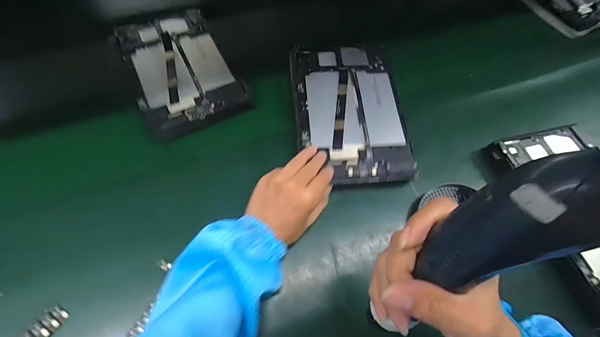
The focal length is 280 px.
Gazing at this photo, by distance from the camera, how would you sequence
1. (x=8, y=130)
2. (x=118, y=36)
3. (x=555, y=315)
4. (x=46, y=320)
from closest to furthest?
(x=46, y=320), (x=555, y=315), (x=118, y=36), (x=8, y=130)

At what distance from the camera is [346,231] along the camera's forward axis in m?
0.358

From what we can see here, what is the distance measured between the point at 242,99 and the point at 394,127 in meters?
0.224

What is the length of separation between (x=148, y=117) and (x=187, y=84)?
0.254 feet

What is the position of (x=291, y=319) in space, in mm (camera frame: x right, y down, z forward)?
(-10, 175, 326)

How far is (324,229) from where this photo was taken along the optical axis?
361mm

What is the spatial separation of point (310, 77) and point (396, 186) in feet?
0.671

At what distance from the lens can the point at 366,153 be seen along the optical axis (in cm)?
37.5

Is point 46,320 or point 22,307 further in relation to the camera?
point 22,307

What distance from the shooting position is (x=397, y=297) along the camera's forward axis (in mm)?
164

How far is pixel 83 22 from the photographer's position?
676 mm

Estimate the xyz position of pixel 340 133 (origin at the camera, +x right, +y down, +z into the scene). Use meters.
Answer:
(0.056, -0.049, 0.390)

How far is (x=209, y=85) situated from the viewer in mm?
431

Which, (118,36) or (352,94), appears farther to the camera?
(118,36)

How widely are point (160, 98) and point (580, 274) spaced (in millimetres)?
574

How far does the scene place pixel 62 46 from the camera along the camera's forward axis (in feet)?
2.198

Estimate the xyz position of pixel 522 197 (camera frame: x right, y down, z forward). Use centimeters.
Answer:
(9.5, 1.2, 12.1)

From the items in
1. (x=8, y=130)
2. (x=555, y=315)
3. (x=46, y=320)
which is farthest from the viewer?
(x=8, y=130)

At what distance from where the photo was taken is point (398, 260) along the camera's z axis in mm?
182

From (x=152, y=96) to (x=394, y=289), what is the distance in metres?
0.407

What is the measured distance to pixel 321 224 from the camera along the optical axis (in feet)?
1.193

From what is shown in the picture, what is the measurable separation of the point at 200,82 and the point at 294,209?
0.877 ft
